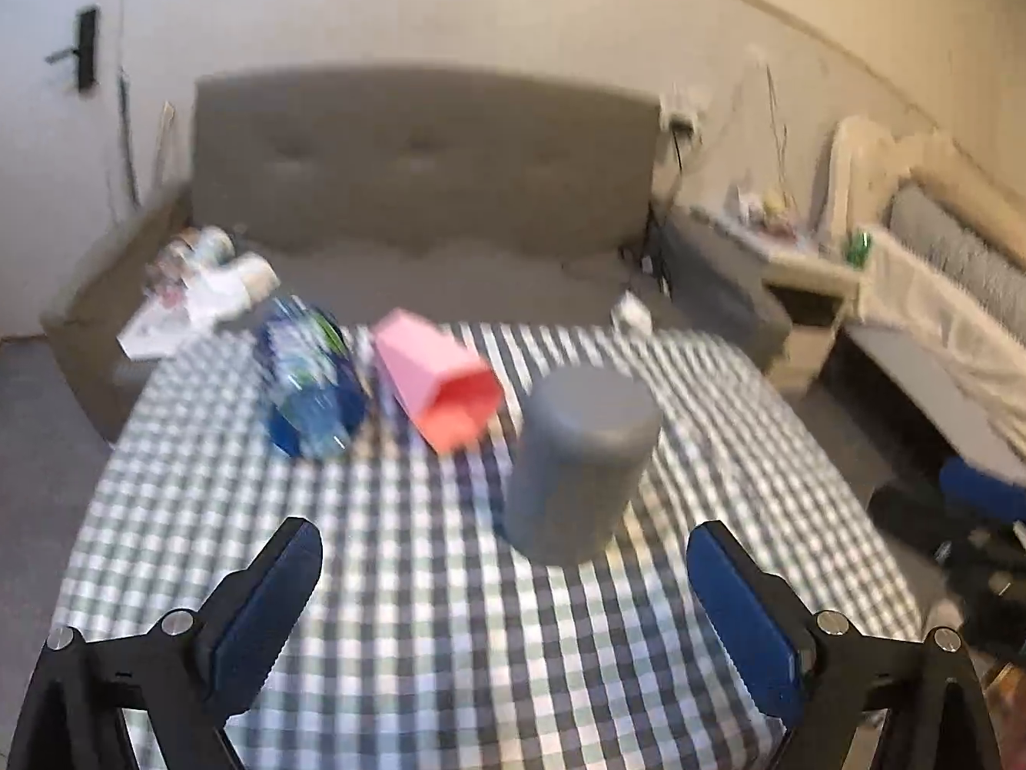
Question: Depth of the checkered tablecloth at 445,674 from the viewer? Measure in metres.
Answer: 0.200 metres

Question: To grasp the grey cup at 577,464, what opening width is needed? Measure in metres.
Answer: 0.063 metres

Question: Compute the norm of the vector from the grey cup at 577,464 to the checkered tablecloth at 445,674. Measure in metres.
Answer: 0.122 metres

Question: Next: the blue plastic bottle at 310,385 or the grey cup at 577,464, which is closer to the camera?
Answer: The grey cup

